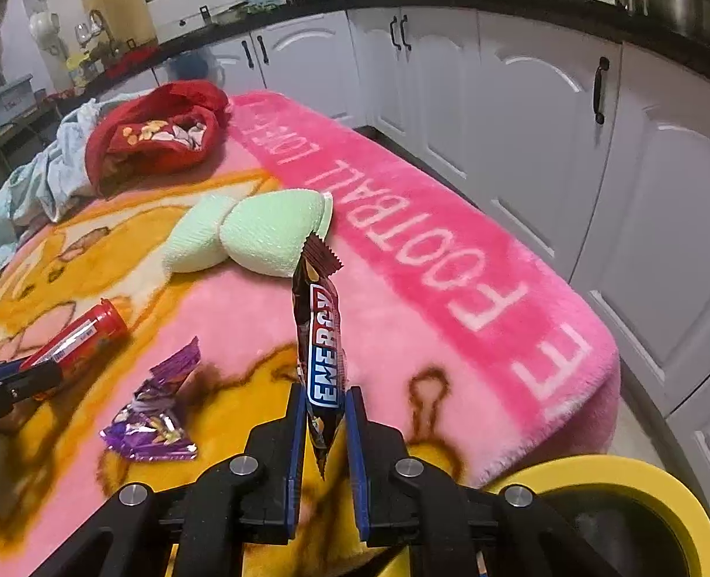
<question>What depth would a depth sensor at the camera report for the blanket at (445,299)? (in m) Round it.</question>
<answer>0.21 m</answer>
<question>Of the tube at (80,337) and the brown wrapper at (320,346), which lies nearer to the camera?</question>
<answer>The brown wrapper</answer>
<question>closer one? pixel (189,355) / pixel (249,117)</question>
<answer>Pixel (189,355)</answer>
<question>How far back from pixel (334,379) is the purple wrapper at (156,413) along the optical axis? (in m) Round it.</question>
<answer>0.05 m</answer>
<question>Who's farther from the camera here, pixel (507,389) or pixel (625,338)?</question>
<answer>Pixel (625,338)</answer>
